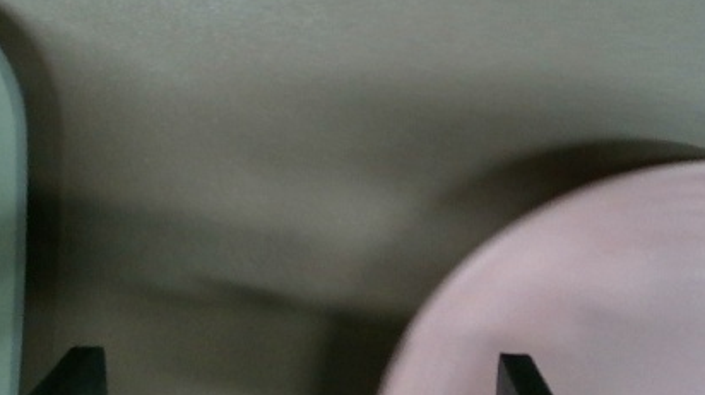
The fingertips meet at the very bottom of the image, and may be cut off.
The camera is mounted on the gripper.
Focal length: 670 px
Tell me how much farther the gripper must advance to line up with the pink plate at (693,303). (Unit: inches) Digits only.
1.6
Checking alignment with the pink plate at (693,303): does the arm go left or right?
right
